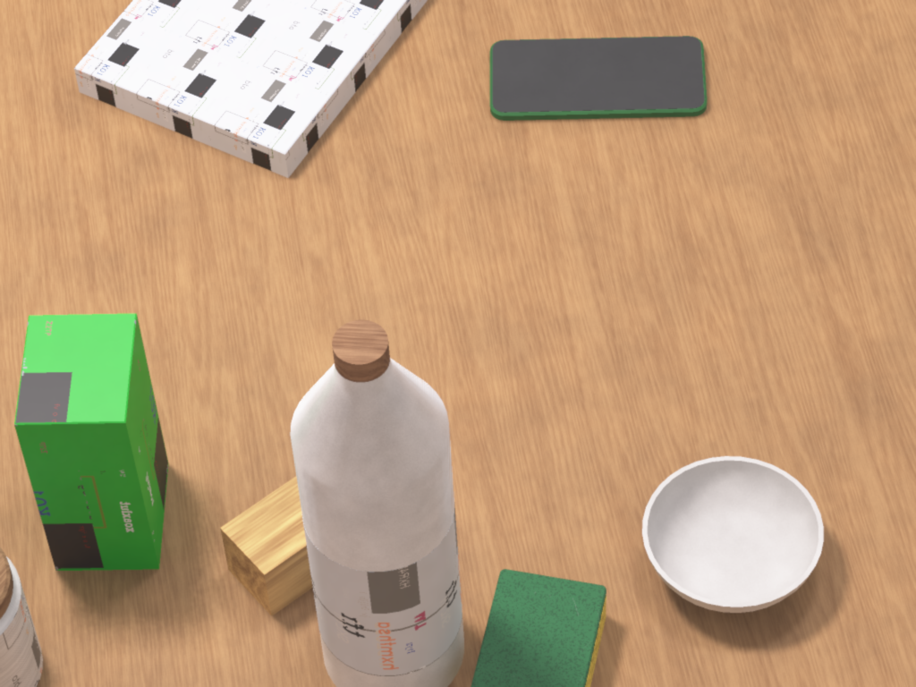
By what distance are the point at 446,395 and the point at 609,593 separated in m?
0.188

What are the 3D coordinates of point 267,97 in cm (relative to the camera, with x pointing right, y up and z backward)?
(-13.6, 17.5, -194.6)

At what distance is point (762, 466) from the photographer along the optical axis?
1726 mm

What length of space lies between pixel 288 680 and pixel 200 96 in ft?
1.556

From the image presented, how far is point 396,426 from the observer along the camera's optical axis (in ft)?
4.831

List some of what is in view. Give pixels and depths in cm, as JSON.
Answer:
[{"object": "box", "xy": [93, 441], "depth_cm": 162.6}, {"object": "bottle", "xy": [379, 518], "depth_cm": 150.3}]

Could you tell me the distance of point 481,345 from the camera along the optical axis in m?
1.837

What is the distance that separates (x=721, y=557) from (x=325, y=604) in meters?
0.272

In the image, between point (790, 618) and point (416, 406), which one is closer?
point (416, 406)

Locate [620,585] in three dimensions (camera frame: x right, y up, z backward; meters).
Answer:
(0.102, -0.152, -1.716)

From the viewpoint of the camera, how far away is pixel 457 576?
5.301 ft

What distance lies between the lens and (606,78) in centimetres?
197.1

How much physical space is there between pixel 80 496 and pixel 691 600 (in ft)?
1.245

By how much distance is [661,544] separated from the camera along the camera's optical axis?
5.631 feet

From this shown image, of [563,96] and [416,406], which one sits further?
[563,96]

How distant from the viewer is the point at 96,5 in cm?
204.7

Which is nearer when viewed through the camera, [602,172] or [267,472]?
[267,472]

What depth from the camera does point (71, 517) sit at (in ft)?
5.545
